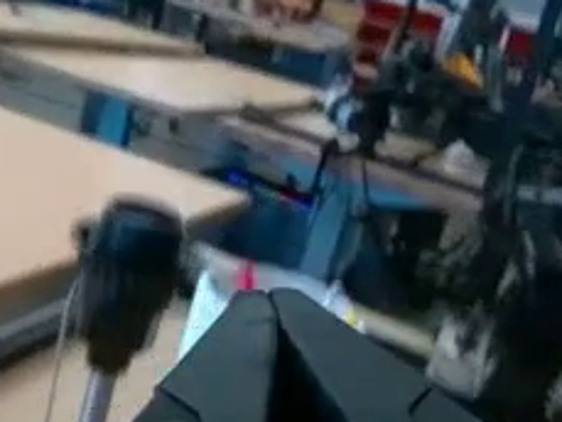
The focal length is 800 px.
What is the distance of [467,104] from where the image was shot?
279.0 centimetres

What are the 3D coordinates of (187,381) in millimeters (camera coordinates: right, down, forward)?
(-9, 16, 76)

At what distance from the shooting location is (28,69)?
95.70 inches

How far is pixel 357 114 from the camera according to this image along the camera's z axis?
2290 mm

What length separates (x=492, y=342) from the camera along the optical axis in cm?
78.8

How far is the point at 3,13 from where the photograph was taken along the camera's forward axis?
2.980 meters

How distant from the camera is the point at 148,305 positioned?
305mm

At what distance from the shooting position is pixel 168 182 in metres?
1.334

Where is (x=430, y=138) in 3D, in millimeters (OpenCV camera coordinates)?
(489, -242, 2697)

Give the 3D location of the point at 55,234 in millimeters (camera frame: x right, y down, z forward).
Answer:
(-278, 28, 957)

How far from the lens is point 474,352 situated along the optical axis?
2.787ft

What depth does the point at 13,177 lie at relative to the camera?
113.3 centimetres

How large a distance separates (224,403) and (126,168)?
132.5cm
